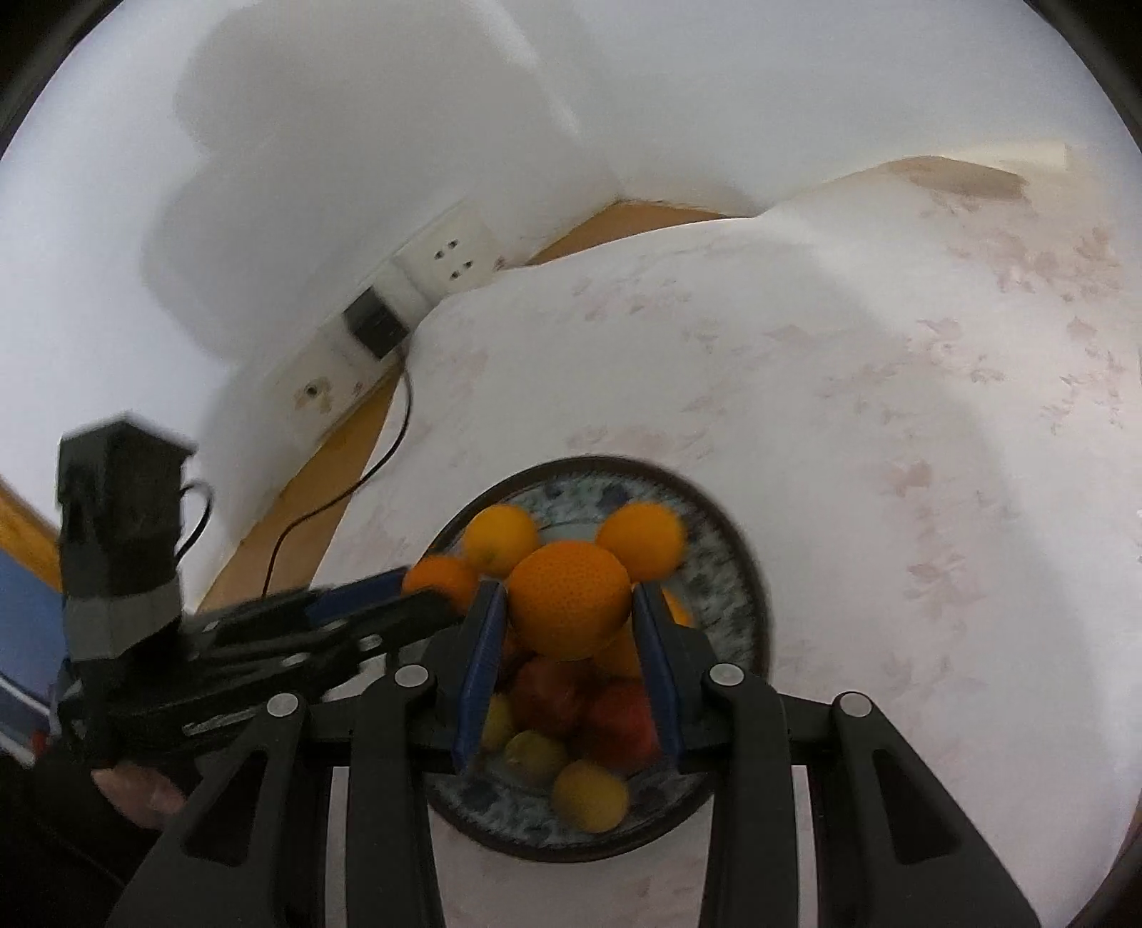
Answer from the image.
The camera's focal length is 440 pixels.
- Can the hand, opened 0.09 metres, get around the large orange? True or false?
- True.
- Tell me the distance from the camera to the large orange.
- 0.11 metres.
